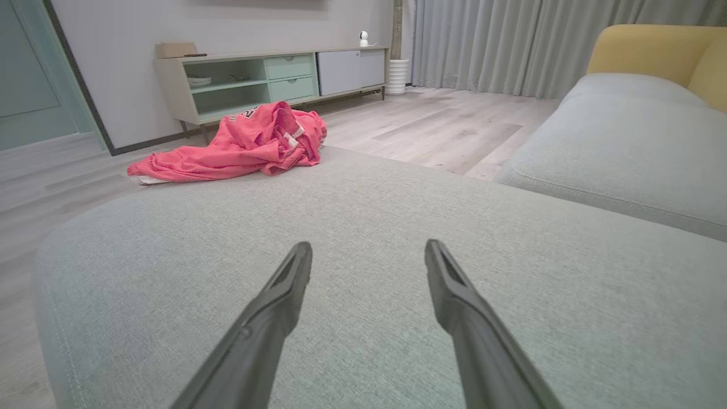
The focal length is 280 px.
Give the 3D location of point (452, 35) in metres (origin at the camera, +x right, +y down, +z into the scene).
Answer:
(1.054, -2.272, 3.257)

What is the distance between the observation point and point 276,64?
1932mm

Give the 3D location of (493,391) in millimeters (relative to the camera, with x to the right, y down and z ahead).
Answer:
(26, 33, 56)

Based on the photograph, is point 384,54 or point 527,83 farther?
point 527,83

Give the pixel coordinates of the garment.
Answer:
[238,145]

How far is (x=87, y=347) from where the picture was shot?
211 mm

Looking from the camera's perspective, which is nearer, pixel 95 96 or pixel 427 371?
pixel 427 371

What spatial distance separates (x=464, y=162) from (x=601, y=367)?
4.630 ft

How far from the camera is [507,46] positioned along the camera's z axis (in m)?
2.973

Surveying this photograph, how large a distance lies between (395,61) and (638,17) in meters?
2.178

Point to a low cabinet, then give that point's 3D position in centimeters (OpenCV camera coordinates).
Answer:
[256,80], at (-75.6, -103.4, 194.7)

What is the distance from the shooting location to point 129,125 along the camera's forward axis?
1725 millimetres

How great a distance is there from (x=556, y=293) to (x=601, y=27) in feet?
11.751

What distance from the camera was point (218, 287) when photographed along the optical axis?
0.776 ft

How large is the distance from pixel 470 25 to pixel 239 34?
253.8 centimetres

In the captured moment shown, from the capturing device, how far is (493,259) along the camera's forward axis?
0.236 metres

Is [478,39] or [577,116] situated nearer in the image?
[577,116]

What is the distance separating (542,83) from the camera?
2.922 meters

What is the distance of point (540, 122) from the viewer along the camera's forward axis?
209.6cm
